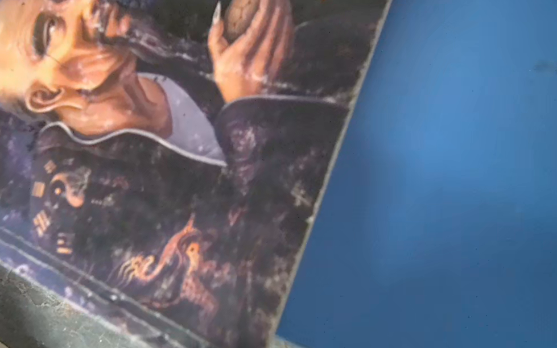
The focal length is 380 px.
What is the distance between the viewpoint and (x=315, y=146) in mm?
93

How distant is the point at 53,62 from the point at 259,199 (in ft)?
0.237

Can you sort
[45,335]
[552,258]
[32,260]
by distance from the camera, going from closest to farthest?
[32,260] < [552,258] < [45,335]

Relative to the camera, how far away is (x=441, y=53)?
0.406 ft

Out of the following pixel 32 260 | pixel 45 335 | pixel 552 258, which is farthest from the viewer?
pixel 45 335

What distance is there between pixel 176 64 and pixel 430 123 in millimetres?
74

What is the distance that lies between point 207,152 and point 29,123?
54 mm

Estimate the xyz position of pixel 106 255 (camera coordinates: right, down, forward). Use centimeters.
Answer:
(-4.4, 1.9, 9.1)

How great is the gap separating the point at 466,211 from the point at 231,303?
0.069 metres

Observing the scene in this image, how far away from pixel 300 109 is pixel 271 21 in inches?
0.93

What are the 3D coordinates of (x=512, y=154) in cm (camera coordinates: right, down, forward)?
(6.2, -0.5, 11.8)

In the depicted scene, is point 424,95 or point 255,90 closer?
point 255,90

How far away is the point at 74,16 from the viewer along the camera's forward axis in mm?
105

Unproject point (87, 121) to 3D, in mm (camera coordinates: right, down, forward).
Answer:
(-53, -14, 98)

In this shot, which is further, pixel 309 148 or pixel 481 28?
pixel 481 28

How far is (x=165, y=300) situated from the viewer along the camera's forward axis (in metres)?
0.088

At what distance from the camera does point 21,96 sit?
0.101 meters

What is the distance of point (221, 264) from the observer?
0.293ft

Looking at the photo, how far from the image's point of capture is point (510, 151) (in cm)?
11.8

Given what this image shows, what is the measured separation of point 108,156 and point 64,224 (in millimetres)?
21

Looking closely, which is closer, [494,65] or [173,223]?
[173,223]

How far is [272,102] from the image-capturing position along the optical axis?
9.6 cm

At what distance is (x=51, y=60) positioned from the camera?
0.103 m
